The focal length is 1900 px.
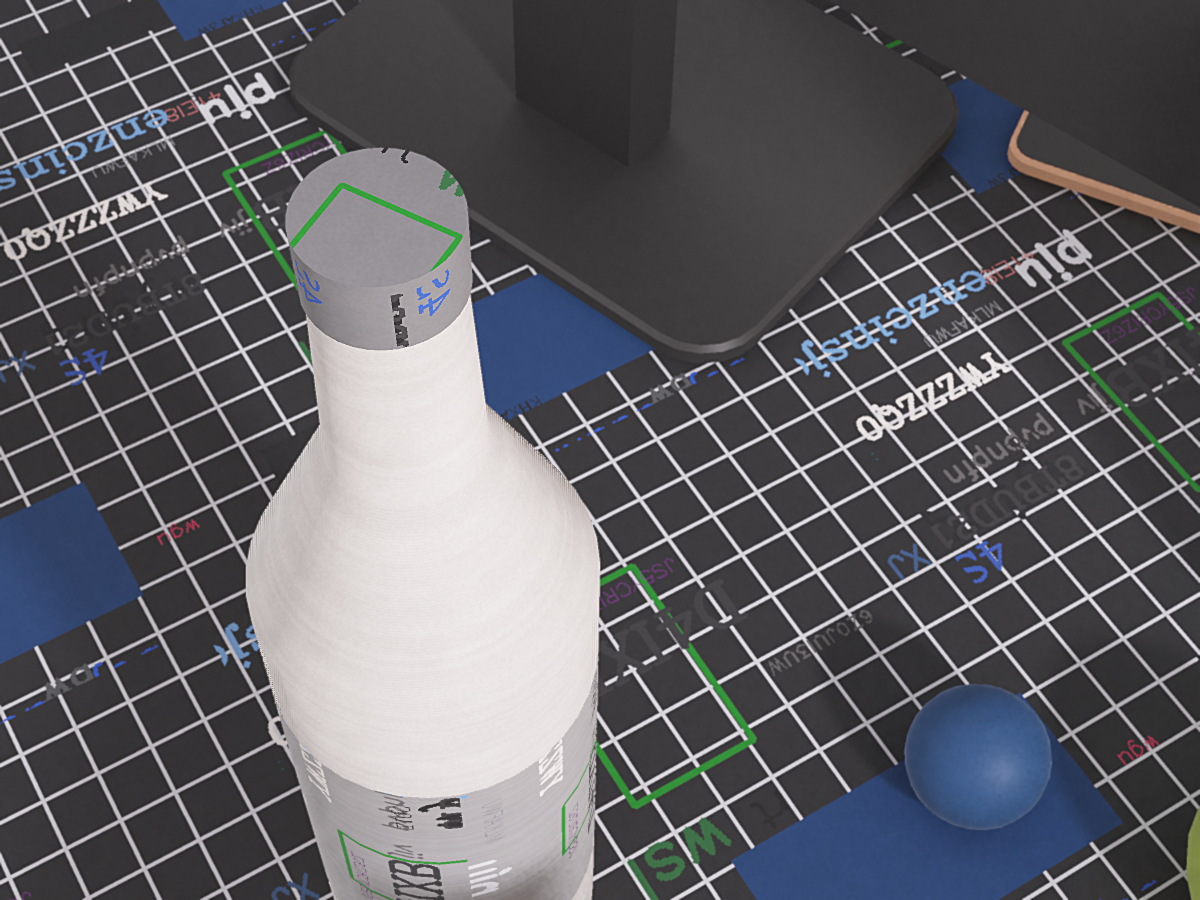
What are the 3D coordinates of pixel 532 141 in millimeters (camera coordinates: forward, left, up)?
(713, 25, 116)

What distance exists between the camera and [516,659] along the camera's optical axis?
1.270ft

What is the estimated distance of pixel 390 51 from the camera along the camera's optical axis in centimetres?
73.8

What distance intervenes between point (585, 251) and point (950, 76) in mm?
174

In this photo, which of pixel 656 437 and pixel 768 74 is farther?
pixel 768 74

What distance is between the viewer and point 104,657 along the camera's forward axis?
60.3 cm

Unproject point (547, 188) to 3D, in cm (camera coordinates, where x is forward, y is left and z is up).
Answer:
(70.0, 1.9, 9.6)

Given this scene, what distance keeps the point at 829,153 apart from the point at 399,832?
36.4 centimetres

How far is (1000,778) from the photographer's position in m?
0.543

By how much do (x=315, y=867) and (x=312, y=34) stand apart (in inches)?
13.70

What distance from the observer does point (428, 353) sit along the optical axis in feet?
1.065

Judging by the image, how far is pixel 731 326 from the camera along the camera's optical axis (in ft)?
2.186

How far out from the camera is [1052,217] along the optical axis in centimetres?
70.8

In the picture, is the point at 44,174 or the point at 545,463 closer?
the point at 545,463

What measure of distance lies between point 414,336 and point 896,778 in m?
0.316

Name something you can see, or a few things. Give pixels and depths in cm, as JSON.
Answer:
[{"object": "ball", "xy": [978, 756], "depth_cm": 54.4}]

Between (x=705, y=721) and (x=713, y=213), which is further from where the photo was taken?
(x=713, y=213)

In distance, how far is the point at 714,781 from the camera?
22.93 inches
